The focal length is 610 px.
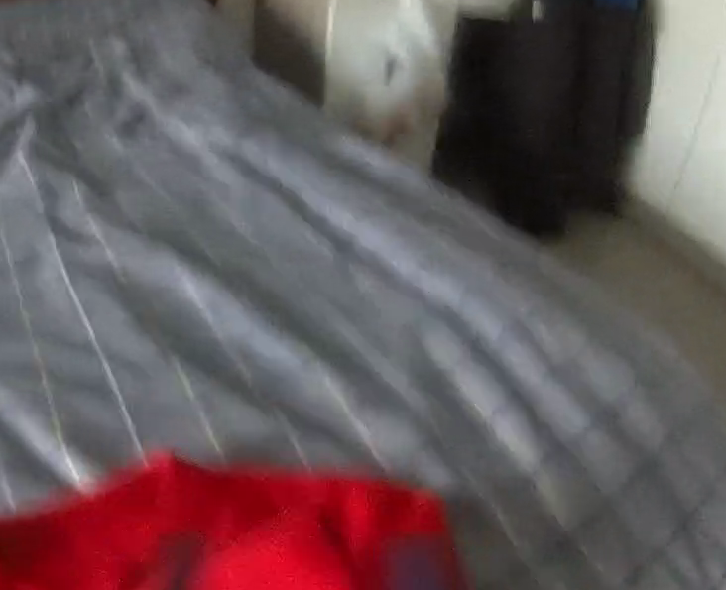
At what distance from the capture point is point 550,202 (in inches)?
69.91

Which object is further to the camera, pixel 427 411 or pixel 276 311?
pixel 276 311

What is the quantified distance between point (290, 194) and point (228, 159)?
4.88 inches

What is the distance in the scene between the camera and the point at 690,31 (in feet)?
5.510

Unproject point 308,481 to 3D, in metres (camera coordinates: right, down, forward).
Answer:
(-0.033, 0.116, 0.369)

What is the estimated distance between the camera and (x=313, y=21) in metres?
1.486

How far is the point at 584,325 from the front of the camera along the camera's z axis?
54.6cm

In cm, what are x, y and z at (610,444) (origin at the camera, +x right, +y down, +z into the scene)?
(19.2, 10.7, 43.4)

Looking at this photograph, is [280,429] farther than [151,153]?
No

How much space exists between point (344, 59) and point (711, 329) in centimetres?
123.7

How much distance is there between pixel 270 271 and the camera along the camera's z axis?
559 mm

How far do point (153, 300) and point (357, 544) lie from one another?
0.919ft

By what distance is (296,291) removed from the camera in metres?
0.536

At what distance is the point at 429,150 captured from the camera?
1793 millimetres

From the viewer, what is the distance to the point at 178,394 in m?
0.419

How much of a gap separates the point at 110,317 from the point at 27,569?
238 mm

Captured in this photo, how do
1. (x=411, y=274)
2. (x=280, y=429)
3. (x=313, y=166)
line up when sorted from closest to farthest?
(x=280, y=429) → (x=411, y=274) → (x=313, y=166)

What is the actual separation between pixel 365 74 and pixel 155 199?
39.85 inches

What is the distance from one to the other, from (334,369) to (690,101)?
1.858 m

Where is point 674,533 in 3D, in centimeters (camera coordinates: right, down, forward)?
(23.2, 16.1, 38.0)

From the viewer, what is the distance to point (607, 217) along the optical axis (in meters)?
2.019

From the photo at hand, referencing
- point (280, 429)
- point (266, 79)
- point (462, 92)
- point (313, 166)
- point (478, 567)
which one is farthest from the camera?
point (462, 92)

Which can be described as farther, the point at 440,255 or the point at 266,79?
the point at 266,79
